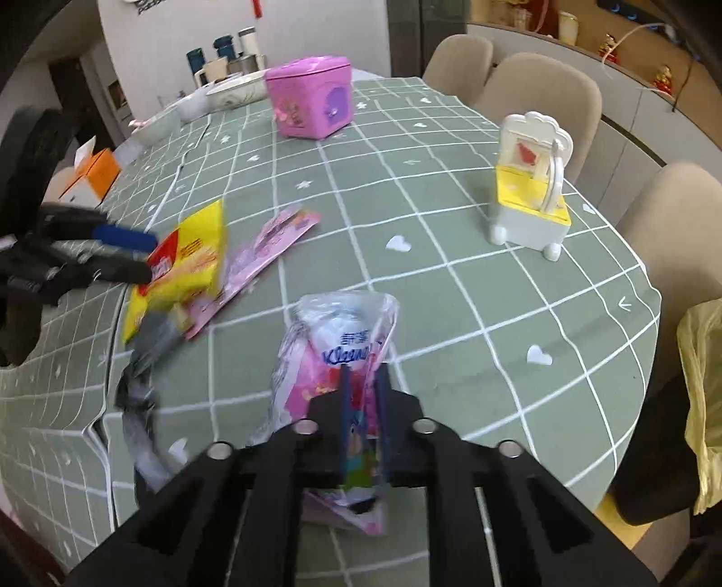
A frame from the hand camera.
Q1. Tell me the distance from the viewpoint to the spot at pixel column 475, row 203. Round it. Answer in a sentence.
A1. It's about 0.19 metres away.

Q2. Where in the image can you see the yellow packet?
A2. column 181, row 276

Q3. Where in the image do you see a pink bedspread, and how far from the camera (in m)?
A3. I can't spot any pink bedspread.

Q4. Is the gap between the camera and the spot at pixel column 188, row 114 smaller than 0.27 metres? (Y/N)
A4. N

